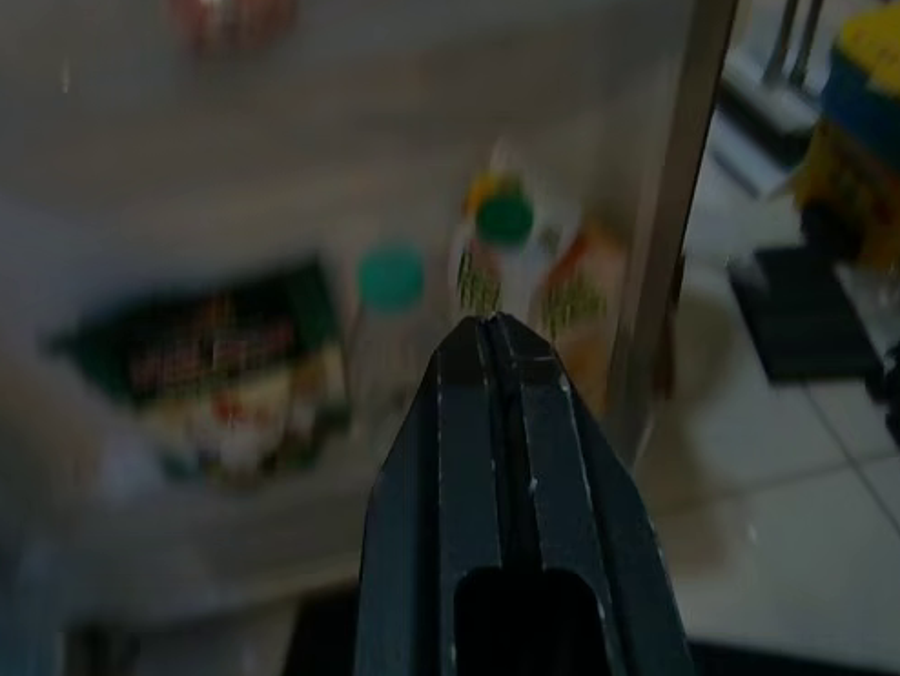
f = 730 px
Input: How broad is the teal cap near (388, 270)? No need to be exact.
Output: 0.03 m
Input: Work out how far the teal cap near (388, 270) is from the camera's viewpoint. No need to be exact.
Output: 0.32 m
